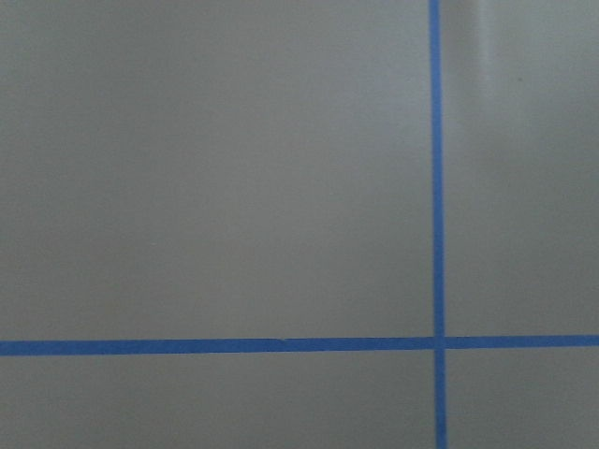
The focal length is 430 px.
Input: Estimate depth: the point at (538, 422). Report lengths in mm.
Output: 372 mm, roughly.
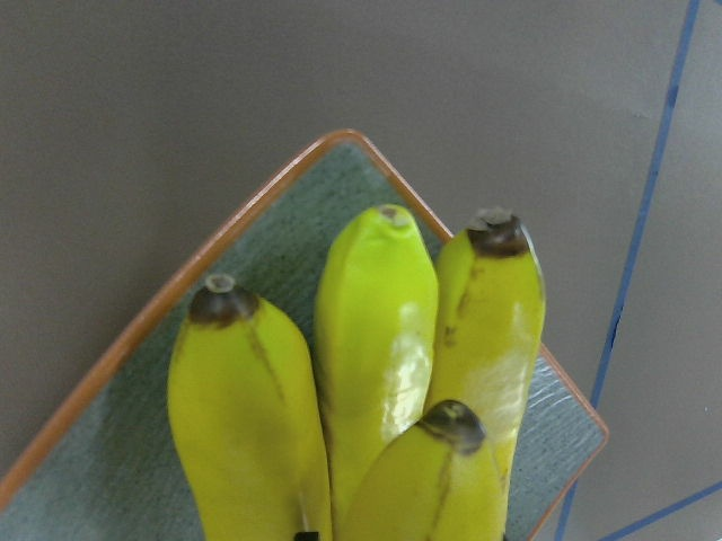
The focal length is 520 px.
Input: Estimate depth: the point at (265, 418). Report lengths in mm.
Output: 123 mm, roughly.
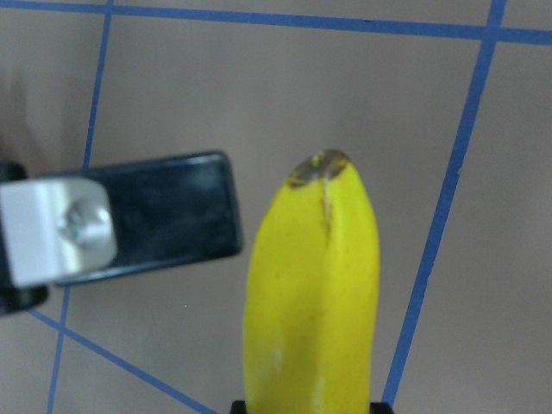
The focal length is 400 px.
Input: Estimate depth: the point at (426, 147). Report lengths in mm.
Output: 314 mm, roughly.
